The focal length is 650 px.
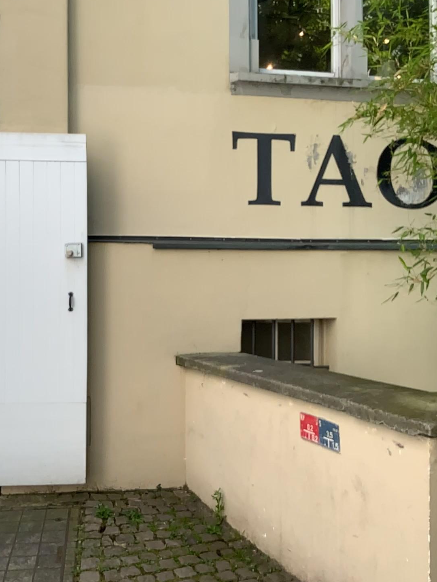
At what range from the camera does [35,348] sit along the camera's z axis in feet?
12.4

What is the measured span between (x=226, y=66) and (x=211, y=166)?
679 mm

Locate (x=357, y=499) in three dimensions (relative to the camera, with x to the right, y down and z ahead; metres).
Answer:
(0.55, 0.83, 2.62)

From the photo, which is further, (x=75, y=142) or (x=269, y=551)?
(x=75, y=142)

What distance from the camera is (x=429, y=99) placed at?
3.02 m

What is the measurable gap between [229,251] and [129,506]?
1671 mm

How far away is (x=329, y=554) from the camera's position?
278cm

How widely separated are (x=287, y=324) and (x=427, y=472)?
6.86 ft

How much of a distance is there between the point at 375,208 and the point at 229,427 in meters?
1.91

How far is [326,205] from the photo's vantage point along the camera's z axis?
4.46 m

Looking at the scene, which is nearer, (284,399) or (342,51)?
(284,399)

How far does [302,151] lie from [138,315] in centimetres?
158

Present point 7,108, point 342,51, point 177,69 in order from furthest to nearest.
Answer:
point 342,51
point 177,69
point 7,108

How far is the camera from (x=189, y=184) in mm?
4222

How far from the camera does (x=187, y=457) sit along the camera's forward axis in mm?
4074

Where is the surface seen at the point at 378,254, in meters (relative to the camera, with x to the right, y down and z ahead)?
(1.10, -0.25, 4.48)

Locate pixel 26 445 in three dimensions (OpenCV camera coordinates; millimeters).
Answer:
(-1124, 904, 3779)

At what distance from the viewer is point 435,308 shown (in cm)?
453

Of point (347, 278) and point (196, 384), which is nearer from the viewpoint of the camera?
point (196, 384)

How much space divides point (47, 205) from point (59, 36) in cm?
108

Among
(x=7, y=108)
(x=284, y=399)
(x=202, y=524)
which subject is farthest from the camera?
(x=7, y=108)

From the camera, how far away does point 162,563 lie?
123 inches

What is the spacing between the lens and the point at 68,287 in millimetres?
3774
